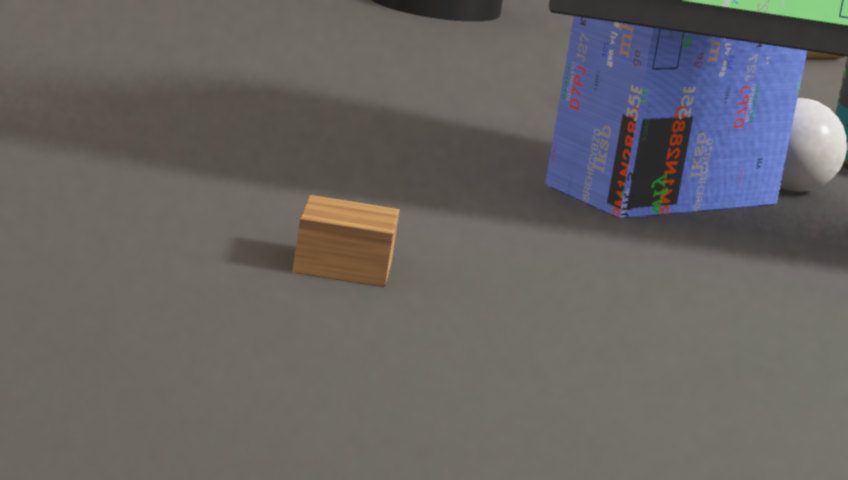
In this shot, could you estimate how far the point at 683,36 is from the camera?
921 mm

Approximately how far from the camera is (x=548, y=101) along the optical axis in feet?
3.64

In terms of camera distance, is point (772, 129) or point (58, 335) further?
point (772, 129)

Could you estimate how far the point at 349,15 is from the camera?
1.23 metres

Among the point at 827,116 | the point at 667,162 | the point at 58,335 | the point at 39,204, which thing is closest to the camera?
the point at 58,335

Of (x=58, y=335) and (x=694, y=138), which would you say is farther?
(x=694, y=138)

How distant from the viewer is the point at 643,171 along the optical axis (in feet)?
3.06

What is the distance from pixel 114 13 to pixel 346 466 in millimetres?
548

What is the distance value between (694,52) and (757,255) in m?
0.08

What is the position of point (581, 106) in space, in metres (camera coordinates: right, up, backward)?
(0.063, 0.053, -0.943)

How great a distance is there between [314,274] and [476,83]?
1.104ft

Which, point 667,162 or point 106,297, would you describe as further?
point 667,162

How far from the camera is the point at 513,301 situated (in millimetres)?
811

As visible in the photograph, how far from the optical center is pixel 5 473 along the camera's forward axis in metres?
0.61

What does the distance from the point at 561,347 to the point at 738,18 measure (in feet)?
0.54

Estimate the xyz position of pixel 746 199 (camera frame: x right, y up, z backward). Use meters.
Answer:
(0.133, 0.017, -0.976)

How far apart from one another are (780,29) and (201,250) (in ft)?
0.75

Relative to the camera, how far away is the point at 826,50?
34.23 inches

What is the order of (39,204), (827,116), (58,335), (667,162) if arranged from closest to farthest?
(58,335), (39,204), (667,162), (827,116)

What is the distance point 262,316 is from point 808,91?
53.6 centimetres

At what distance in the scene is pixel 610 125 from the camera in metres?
0.93

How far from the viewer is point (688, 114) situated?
3.075 ft

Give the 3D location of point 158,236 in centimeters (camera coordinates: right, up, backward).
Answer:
(-9.2, 0.1, -82.2)
